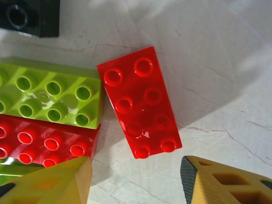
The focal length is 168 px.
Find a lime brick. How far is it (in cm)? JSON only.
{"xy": [51, 94], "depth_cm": 8.8}
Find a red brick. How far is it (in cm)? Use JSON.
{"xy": [138, 102], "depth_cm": 9.1}
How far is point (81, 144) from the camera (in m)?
0.101
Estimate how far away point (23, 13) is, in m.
0.076
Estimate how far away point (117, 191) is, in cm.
14.6
